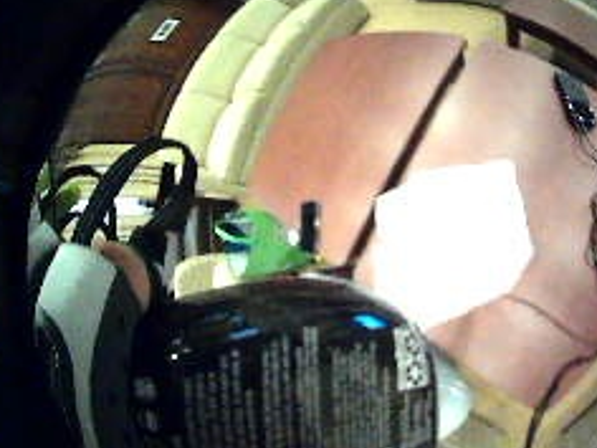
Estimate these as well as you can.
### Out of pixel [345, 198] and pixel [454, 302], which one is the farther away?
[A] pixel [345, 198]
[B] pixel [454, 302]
[A]

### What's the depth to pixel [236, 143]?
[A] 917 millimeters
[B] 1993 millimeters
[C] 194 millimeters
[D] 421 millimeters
[A]

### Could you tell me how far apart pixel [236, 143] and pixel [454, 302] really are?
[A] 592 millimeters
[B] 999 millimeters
[B]

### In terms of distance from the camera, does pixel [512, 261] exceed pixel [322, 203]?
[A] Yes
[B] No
[B]

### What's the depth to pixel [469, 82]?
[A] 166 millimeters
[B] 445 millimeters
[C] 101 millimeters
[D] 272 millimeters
[D]

